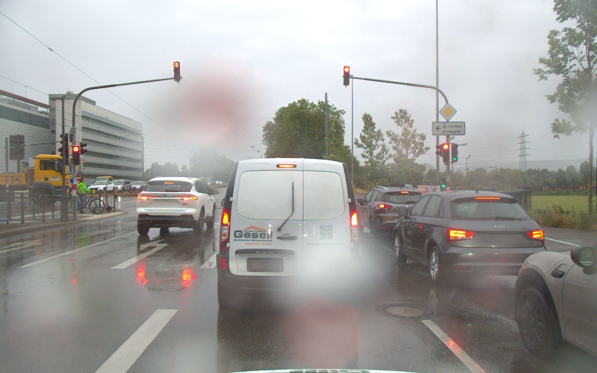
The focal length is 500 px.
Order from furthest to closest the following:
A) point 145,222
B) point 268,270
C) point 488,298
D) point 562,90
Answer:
1. point 562,90
2. point 145,222
3. point 488,298
4. point 268,270

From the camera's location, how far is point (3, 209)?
14.8 m

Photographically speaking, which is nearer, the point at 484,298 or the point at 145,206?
the point at 484,298

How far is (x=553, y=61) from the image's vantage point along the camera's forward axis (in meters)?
16.9

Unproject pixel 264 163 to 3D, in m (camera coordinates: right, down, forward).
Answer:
(-0.45, -0.22, 5.83)

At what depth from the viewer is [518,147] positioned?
2240 centimetres

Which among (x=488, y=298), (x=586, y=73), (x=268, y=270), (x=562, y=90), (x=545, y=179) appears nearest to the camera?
(x=268, y=270)

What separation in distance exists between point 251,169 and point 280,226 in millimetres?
716

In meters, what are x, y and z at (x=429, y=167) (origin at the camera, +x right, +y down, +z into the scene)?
(5.91, -0.71, 23.46)

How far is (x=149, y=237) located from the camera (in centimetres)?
1403

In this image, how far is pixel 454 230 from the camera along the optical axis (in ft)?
24.3

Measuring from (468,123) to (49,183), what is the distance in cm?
2418

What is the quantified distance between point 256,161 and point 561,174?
19.7m

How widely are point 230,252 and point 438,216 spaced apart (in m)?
3.45

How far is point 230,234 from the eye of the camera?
576 centimetres

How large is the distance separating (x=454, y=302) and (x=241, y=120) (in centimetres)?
394

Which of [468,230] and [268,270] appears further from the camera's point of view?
[468,230]

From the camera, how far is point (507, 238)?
24.0 feet

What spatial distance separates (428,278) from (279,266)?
2.95 metres

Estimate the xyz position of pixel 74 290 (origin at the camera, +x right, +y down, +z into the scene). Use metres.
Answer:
(-10.18, 4.53, 22.34)

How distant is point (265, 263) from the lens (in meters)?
5.63

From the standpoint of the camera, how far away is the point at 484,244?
7276 mm

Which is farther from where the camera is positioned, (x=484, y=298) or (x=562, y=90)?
(x=562, y=90)
